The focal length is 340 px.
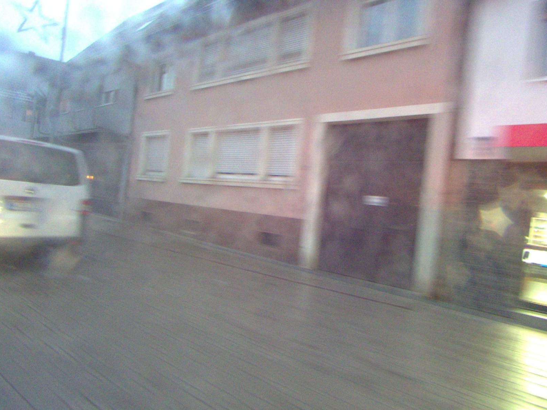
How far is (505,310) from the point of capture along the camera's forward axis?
214 inches

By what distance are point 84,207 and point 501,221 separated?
7.14 metres

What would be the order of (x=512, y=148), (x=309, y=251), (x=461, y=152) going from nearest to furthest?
(x=512, y=148) → (x=461, y=152) → (x=309, y=251)

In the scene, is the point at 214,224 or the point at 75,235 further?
the point at 214,224

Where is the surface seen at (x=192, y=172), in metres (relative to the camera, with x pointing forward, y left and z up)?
(11.57, 2.69, 1.06)

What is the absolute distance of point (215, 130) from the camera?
10.7 meters

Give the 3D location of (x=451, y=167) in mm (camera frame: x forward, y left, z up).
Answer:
(6191, -3374, 683)

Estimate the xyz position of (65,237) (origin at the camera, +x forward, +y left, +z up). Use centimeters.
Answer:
(579, 341, -53)

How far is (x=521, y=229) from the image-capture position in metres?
5.53

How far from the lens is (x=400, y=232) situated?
695 centimetres

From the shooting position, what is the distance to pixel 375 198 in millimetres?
7358

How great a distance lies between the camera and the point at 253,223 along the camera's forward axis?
935cm

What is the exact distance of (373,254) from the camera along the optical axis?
728cm

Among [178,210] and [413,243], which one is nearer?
[413,243]

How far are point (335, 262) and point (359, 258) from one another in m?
0.64

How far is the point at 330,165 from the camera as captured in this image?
8.18m

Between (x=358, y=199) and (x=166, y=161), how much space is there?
7517 millimetres

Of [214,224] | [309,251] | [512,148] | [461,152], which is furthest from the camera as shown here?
[214,224]

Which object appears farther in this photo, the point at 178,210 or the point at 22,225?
the point at 178,210

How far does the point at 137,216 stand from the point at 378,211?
9.66 m

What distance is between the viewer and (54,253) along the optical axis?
276 inches

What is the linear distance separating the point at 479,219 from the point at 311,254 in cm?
373

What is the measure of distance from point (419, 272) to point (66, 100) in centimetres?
2019
